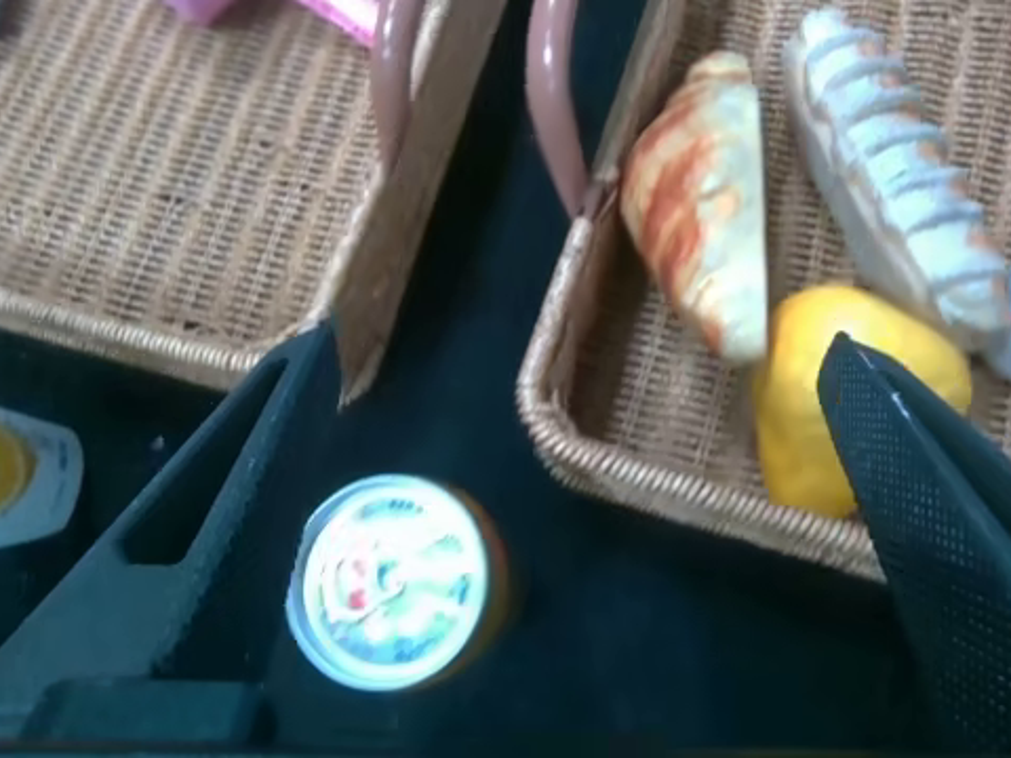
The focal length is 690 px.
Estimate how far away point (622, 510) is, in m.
0.283
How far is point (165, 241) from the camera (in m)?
0.332
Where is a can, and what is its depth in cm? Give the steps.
Position in the image: (392, 586)
Opposite edges: (386, 476), (394, 691)
Size in the image = sqrt((394 - 386)^2 + (691 - 476)^2) = 215 px
Physical size ≈ 6.0 cm
Depth = focal length * physical size / size in the image = 690 * 6.0 / 215 = 19.3 cm
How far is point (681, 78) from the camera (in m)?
0.328
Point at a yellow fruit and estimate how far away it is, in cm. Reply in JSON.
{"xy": [799, 439], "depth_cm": 23.4}
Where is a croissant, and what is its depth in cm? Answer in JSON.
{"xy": [706, 201], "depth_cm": 22.9}
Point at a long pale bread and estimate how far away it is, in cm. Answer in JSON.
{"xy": [896, 171], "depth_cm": 24.2}
